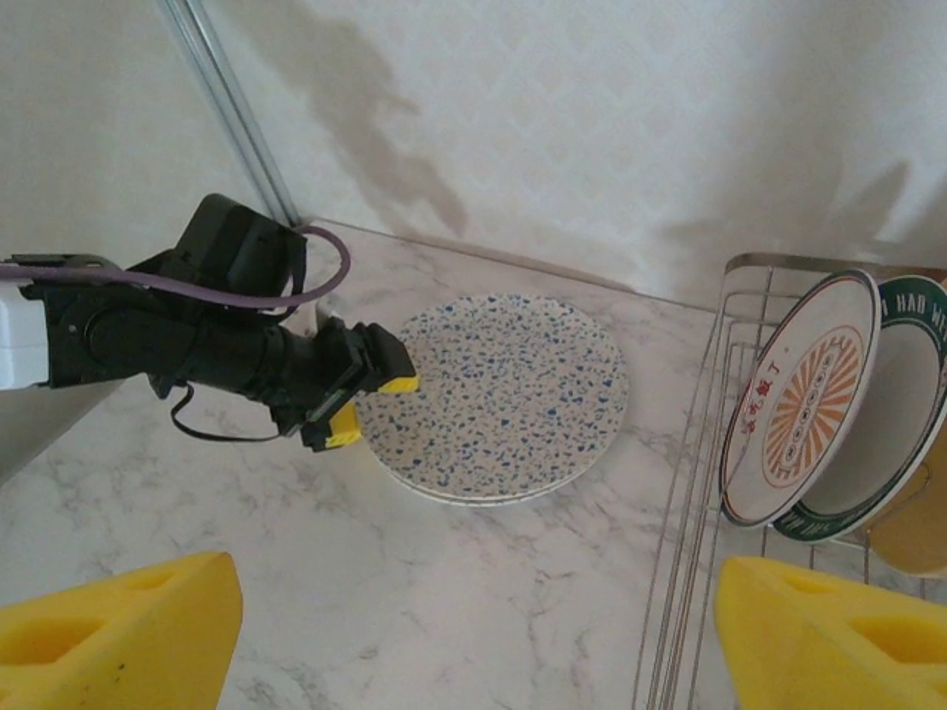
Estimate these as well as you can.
the dish rack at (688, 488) horizontal offset from tool tip	Right 165 mm.
the green-rimmed plate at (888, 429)/the orange motif closer to jaws	The green-rimmed plate.
the dish rack forward separation from the gripper tips along the approach axis	304 mm.
